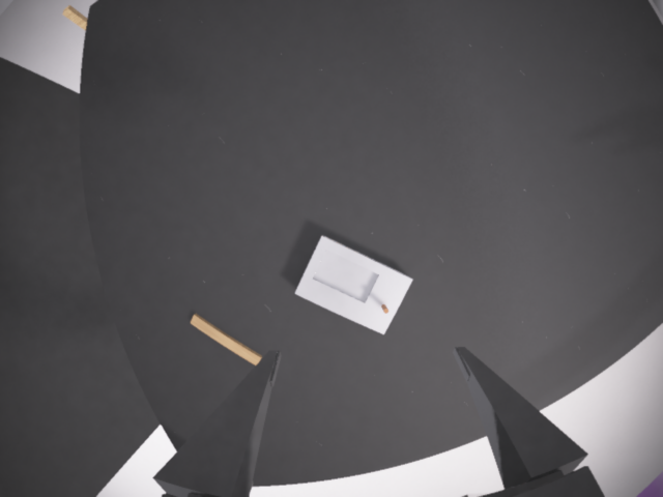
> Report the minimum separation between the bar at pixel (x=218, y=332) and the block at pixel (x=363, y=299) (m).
0.113
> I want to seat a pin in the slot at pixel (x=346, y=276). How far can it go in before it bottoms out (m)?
0.007
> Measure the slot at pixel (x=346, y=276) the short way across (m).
0.040
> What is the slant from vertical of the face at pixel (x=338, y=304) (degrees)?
90
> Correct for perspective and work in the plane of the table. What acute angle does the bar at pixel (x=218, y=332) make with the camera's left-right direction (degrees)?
31
